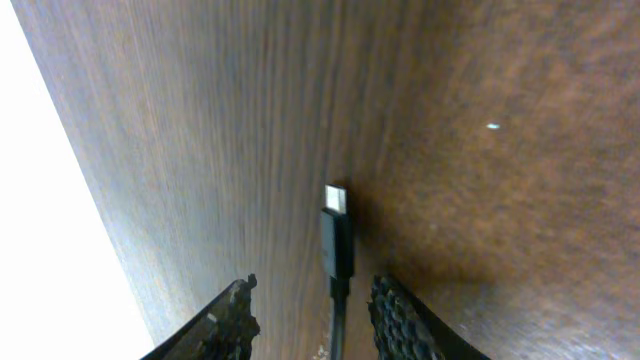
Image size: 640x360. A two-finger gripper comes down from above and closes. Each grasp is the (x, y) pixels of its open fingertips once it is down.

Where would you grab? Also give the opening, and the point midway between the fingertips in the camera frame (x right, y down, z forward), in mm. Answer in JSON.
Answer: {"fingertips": [[308, 243], [392, 271]], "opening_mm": 32, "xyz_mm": [10, 25, 105]}

